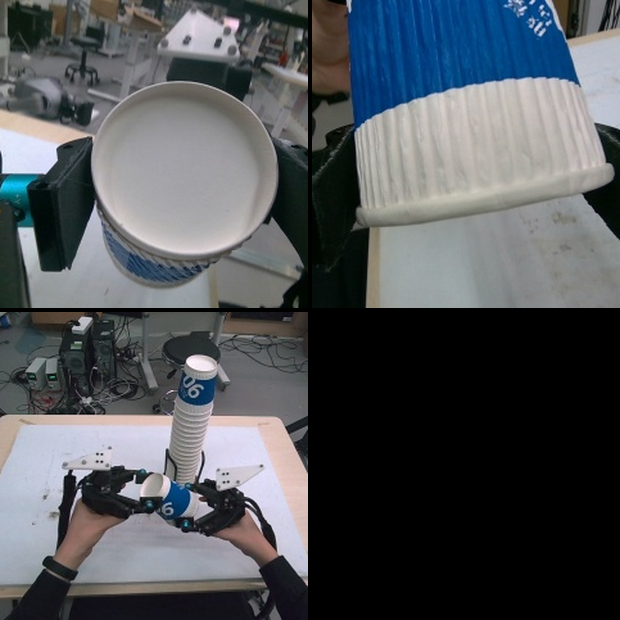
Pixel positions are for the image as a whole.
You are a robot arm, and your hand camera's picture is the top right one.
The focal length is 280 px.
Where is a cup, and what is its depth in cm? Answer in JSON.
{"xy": [468, 121], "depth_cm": 6.7}
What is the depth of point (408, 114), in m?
0.070
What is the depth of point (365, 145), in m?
0.077
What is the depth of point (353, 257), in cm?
36.4
